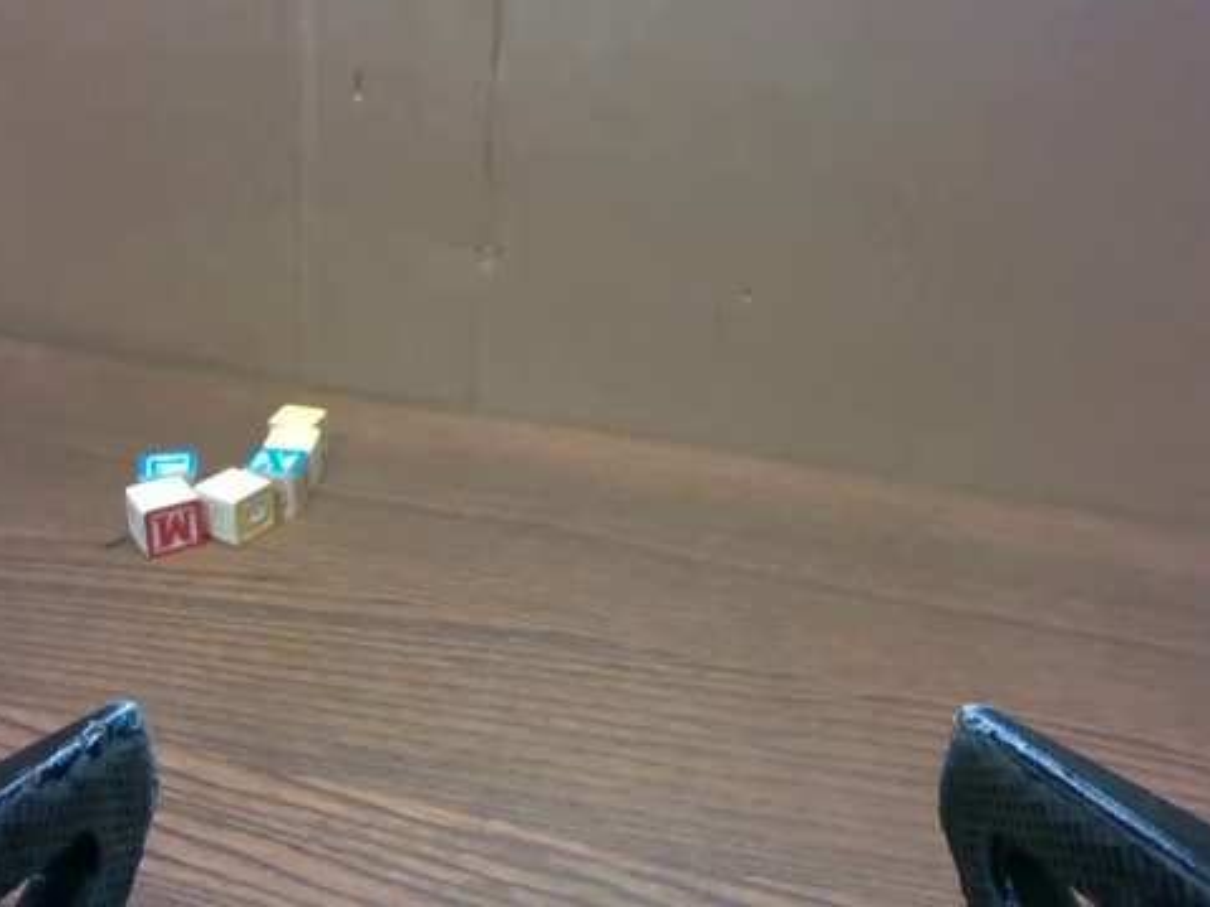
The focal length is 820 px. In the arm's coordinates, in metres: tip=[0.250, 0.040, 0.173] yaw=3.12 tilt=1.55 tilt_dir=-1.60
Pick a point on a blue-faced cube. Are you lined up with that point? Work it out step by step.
Blue-faced cube: at (165, 464)
Going straight down, the gripper lands: below the picture
Offset right in the picture ≈ -0.204 m
Offset up in the picture ≈ 0.344 m
Picture right, in the arm's axes = (cos(yaw), sin(yaw)) = (cos(3.12), sin(3.12)) = (-1.000, 0.022)
Picture up, in the arm's axes = (-sin(yaw), cos(yaw)) = (-0.022, -1.000)
Move = offset right × picture right + offset up × picture up = -0.204 × (-1.000, 0.022) + 0.344 × (-0.022, -1.000) = (0.196, -0.348) m
Goal = tip + move = (0.250, 0.040) + (0.196, -0.348) = (0.446, -0.308) m
Length of the move = √(0.196² + (-0.348)²) = 0.399 m
Lined up (within 0.02 m)? 0.399 ≥ 0.02, so no
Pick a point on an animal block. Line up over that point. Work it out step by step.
Animal block: at (165, 515)
Going straight down, the gripper lands: below the picture
Offset right in the picture ≈ -0.188 m
Offset up in the picture ≈ 0.301 m
Picture right, in the arm's axes = (cos(yaw), sin(yaw)) = (cos(3.12), sin(3.12)) = (-1.000, 0.022)
Picture up, in the arm's axes = (-sin(yaw), cos(yaw)) = (-0.022, -1.000)
Move = offset right × picture right + offset up × picture up = -0.188 × (-1.000, 0.022) + 0.301 × (-0.022, -1.000) = (0.181, -0.305) m
Goal = tip + move = (0.250, 0.040) + (0.181, -0.305) = (0.431, -0.265) m
Length of the move = √(0.181² + (-0.305)²) = 0.355 m
Lined up before the move (within 0.02 m)? 0.355 ≥ 0.02, so no
